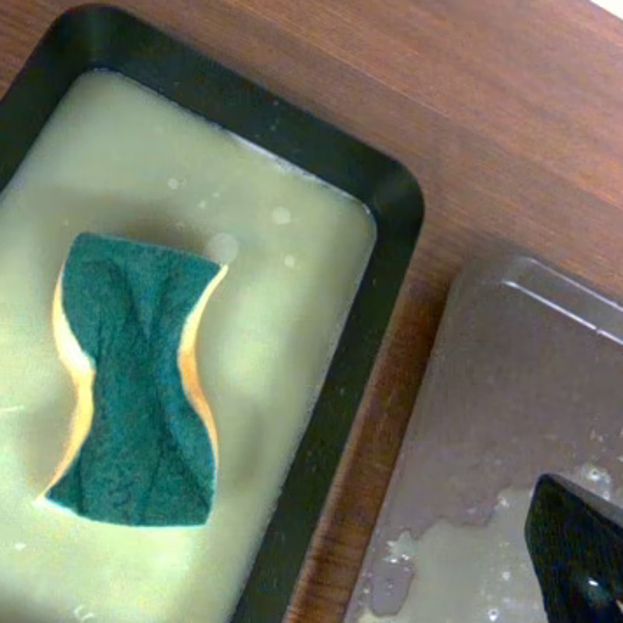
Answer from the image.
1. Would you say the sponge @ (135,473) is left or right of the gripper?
left
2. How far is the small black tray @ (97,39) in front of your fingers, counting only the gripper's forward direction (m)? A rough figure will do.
0.23
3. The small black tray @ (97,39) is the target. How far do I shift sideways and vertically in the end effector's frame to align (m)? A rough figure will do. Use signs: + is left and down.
[0.07, -0.07]
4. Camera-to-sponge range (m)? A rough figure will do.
0.22
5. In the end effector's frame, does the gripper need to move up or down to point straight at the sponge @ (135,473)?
down
